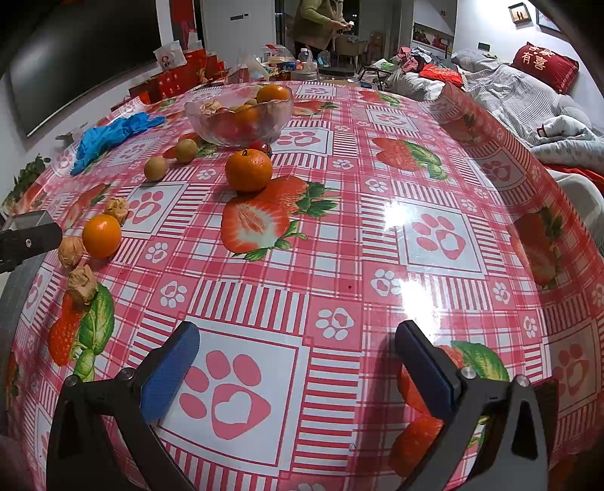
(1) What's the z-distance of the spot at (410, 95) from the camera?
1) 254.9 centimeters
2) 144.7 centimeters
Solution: 2) 144.7 centimeters
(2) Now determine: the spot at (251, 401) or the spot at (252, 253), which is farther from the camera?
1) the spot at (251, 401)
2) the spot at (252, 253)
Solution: 2) the spot at (252, 253)
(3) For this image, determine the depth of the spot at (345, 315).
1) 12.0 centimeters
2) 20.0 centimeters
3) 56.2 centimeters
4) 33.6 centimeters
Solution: 1) 12.0 centimeters
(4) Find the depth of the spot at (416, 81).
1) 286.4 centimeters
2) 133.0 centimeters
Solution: 2) 133.0 centimeters
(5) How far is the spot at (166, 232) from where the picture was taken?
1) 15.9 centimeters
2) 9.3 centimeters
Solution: 1) 15.9 centimeters
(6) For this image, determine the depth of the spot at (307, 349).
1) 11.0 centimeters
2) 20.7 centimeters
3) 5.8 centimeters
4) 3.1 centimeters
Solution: 1) 11.0 centimeters
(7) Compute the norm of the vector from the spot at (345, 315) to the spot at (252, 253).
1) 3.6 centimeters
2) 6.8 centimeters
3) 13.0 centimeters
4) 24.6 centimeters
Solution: 2) 6.8 centimeters
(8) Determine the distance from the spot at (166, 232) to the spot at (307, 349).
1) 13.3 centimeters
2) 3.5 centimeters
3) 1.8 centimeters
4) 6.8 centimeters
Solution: 1) 13.3 centimeters
